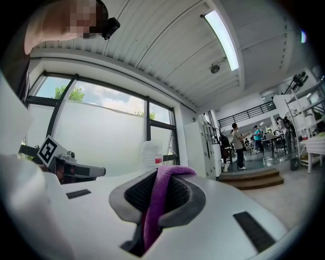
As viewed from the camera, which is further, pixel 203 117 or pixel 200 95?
pixel 203 117

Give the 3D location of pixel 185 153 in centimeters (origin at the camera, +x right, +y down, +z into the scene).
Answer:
(59.9, 54.0, 183.4)

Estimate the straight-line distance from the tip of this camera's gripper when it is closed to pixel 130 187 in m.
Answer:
0.05

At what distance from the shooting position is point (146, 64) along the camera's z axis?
49.71 inches

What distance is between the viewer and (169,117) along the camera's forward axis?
232.8 cm

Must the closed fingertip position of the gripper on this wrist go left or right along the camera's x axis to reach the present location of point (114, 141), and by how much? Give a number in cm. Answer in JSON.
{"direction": "left", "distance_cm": 77.6}

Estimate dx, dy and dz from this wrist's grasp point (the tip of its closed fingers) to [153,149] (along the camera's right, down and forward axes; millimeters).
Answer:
(-85, 154, 758)

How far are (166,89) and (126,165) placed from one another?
6.252 ft

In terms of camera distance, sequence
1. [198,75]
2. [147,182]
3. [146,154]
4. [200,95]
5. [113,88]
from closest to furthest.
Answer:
[147,182], [146,154], [113,88], [198,75], [200,95]

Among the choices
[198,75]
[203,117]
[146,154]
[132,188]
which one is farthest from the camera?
[203,117]

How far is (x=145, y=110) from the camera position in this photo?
170.6 centimetres

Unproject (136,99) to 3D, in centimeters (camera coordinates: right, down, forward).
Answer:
(-58.3, -73.3, 164.8)

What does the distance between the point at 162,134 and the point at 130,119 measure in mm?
876

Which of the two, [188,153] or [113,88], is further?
[188,153]

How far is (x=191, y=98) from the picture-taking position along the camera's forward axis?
2392 mm

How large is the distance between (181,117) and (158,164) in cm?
160.6

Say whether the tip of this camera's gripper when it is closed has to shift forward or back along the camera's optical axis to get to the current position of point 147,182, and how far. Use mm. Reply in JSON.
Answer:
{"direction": "back", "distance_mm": 26}

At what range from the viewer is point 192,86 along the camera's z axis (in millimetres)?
1878

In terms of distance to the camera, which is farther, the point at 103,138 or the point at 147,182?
the point at 103,138

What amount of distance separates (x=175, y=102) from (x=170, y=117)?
0.47 metres

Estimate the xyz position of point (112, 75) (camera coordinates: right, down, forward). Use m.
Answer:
(-0.911, -1.065, 1.120)

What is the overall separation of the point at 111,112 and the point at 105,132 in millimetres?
388

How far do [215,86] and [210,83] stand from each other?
0.27 m

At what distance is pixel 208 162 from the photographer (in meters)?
1.57

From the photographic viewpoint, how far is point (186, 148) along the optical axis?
1.83 metres

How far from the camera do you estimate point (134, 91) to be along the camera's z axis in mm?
1622

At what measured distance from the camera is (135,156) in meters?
1.33
